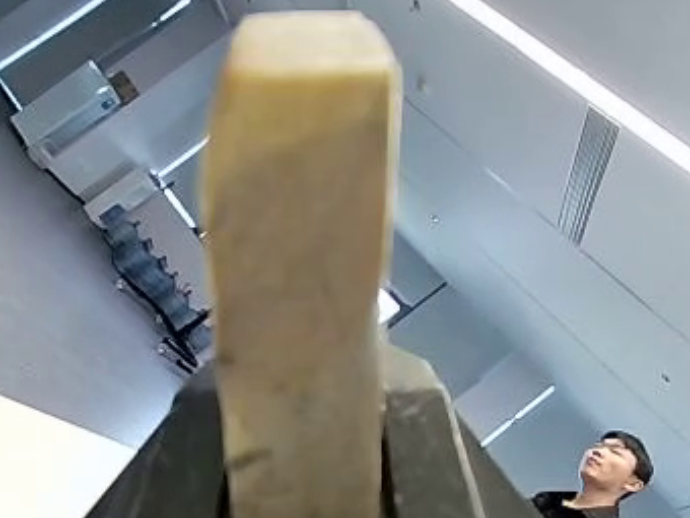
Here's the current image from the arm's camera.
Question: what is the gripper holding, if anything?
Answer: it seems to be holding a long tan block.

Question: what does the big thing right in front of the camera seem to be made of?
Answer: it looks like it's made of wood.

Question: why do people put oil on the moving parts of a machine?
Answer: oil cuts down friction, so the parts move smoothly and wear out more slowly.

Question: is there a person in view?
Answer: yes, there's a person with dark hair in the lower right corner.

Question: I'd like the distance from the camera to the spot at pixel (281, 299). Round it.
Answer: 5 cm

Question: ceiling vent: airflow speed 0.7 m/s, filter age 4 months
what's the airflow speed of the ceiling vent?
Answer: 0.7 m/s

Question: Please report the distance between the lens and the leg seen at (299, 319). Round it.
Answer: 5 cm

